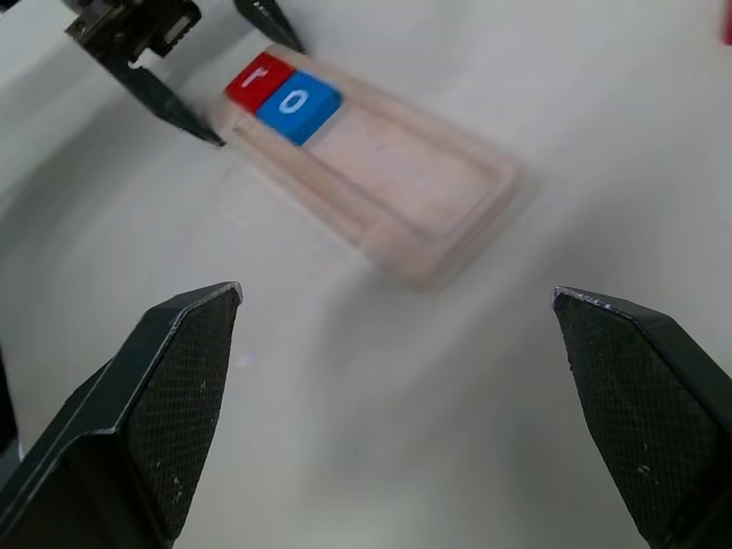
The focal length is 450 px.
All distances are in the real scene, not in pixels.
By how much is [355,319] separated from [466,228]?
0.166 feet

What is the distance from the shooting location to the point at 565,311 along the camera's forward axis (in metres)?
0.097

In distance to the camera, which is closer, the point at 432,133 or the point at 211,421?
the point at 211,421

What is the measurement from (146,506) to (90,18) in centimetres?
24.0

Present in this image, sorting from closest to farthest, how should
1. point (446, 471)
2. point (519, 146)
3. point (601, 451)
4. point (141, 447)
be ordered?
point (141, 447) → point (601, 451) → point (446, 471) → point (519, 146)

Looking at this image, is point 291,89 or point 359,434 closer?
point 359,434

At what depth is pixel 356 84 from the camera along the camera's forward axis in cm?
21.5

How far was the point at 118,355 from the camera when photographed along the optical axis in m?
0.066

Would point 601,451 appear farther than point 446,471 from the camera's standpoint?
No

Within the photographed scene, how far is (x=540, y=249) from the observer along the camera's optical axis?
14.4cm

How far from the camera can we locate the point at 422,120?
189 mm

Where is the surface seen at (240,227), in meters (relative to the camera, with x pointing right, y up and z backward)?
(-0.054, 0.021, -0.203)

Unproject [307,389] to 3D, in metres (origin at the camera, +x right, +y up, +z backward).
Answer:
(-0.018, -0.039, -0.153)

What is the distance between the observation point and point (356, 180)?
7.35 inches

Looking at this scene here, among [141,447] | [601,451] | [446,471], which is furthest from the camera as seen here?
[446,471]

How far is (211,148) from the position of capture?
0.776ft

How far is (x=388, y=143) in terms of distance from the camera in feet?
0.622

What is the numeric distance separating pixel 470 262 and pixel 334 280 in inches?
1.99

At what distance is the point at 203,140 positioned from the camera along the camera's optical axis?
23.6 centimetres

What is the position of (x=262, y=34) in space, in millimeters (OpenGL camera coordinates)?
(-58, 141, -264)

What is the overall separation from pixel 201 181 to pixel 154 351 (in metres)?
0.180

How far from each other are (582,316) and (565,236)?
0.061m

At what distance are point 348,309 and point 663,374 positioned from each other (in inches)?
4.27
